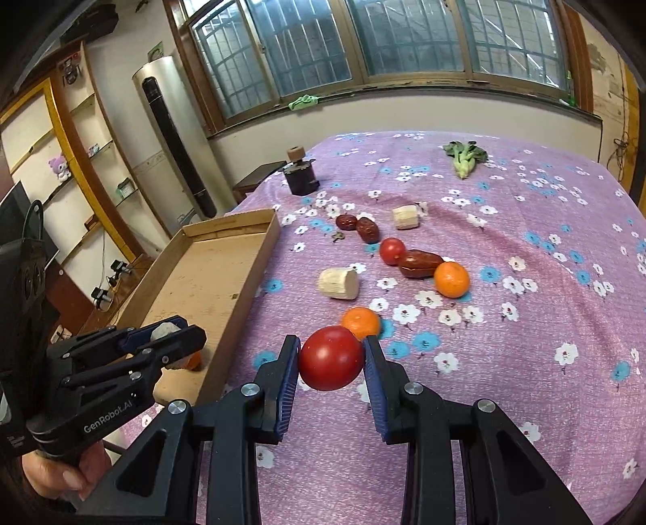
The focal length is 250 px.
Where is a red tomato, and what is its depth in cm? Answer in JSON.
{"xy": [330, 358], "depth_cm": 10.3}
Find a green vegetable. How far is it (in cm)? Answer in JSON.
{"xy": [465, 155], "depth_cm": 38.9}
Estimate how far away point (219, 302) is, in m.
0.295
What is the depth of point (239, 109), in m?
1.676
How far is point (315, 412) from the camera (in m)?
0.180
